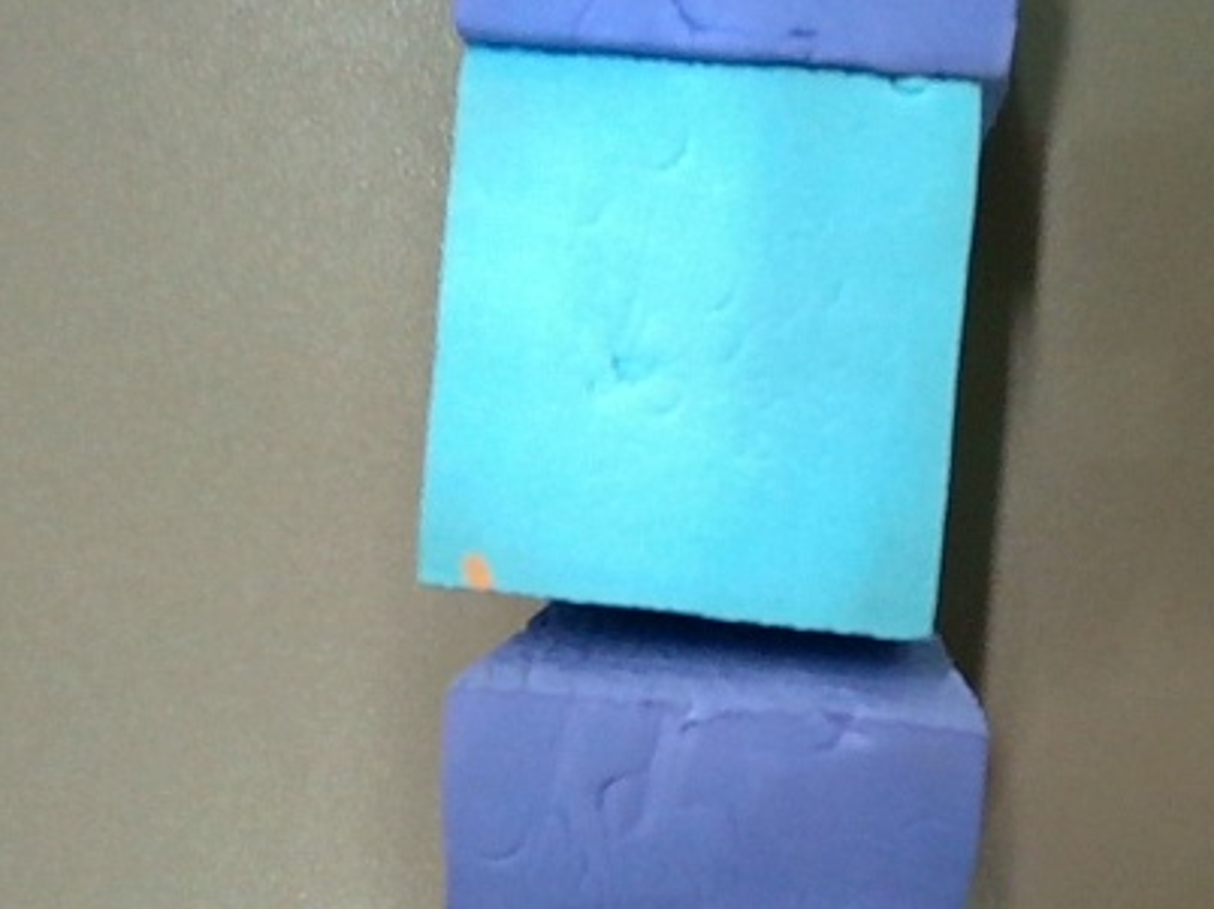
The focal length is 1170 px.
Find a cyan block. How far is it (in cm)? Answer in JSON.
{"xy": [708, 261], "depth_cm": 12.9}
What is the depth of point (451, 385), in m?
0.130
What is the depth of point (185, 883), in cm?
18.8
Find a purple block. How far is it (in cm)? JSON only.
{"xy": [717, 822], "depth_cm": 12.6}
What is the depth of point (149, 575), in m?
0.185
